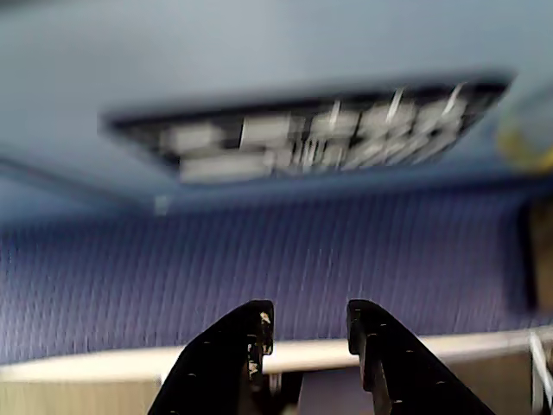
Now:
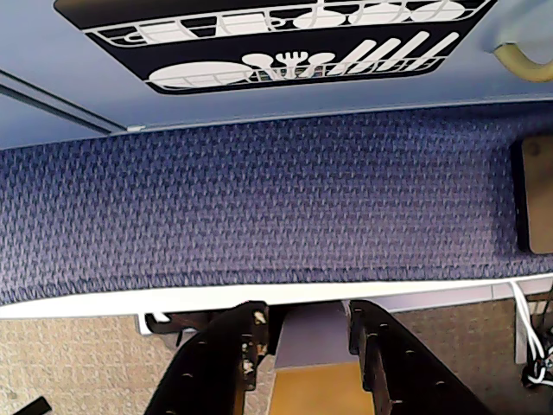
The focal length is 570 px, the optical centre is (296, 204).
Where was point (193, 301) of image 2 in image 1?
out of view
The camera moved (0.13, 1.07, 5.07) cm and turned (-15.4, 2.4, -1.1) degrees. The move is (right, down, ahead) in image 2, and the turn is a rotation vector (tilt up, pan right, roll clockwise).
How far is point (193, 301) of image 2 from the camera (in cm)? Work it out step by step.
In image 1: out of view, so can't triangulate
Depth ≈ 36.8 cm
